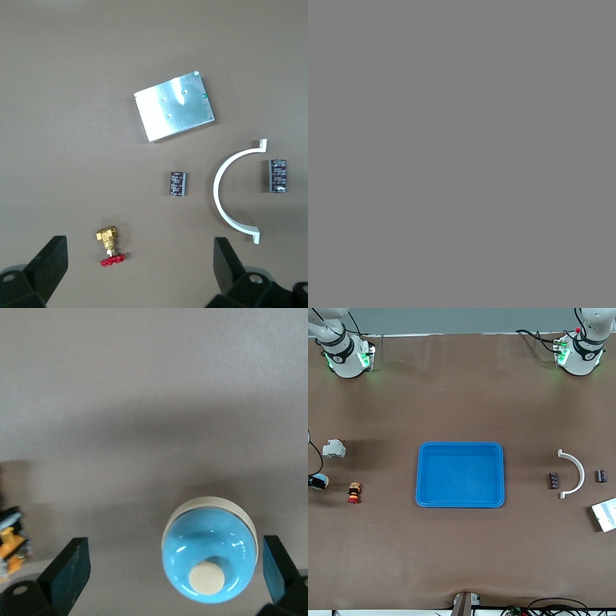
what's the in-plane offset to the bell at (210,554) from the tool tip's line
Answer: right by 20 millimetres; down by 9 millimetres
